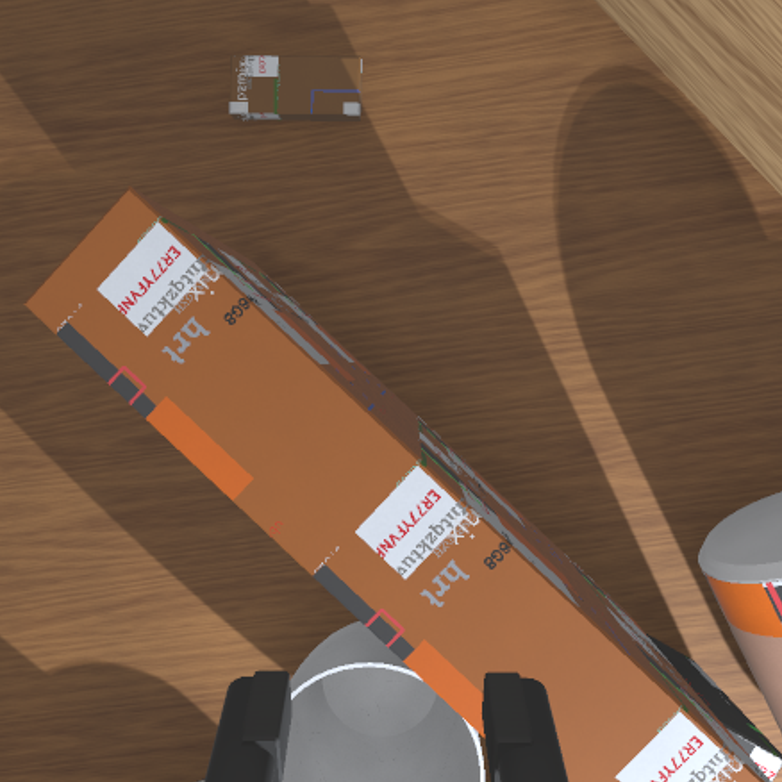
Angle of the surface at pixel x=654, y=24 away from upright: 0 degrees
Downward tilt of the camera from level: 87 degrees
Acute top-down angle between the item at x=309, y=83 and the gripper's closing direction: 1 degree
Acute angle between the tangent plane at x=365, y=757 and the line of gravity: 16 degrees
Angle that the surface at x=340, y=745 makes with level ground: 73 degrees
